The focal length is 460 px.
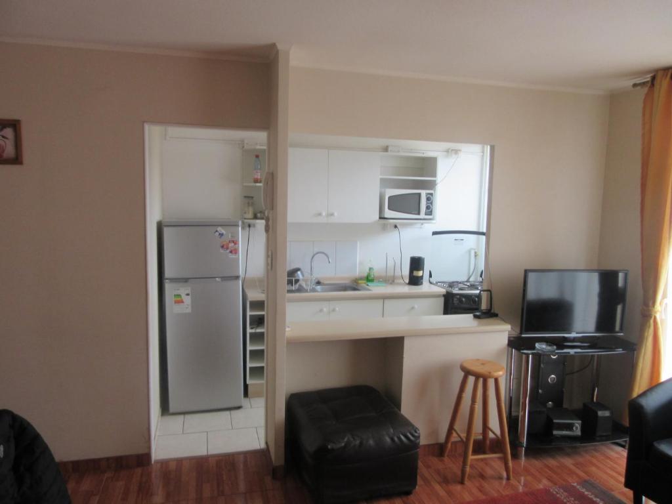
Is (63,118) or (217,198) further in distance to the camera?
(217,198)

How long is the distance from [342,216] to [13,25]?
2.80m

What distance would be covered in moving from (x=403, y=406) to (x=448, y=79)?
204 cm

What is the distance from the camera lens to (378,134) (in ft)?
9.08

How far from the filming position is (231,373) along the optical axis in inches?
141

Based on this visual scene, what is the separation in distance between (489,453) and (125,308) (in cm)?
240

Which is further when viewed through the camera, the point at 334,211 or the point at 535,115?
the point at 334,211

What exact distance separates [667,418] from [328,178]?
303cm

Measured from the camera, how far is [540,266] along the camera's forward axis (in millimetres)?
3148

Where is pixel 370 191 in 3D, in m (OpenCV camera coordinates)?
(0.33, -0.58, 4.39)

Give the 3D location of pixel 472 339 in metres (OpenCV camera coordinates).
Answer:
(0.85, 0.55, 2.85)

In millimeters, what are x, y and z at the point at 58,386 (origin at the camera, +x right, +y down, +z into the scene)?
(-1547, 751, 2537)

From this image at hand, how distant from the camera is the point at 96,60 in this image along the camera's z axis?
2412mm

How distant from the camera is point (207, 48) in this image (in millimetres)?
2432

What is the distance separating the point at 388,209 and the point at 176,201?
1969 mm

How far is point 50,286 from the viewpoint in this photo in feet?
8.15

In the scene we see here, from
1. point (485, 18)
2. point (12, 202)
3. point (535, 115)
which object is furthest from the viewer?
point (535, 115)

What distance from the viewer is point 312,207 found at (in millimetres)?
4242

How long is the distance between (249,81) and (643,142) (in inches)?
95.2

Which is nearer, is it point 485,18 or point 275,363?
point 485,18

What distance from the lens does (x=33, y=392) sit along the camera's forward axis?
2.51 metres

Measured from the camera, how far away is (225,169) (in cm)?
415

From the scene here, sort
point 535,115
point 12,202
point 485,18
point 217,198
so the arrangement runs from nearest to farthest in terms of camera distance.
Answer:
1. point 485,18
2. point 12,202
3. point 535,115
4. point 217,198
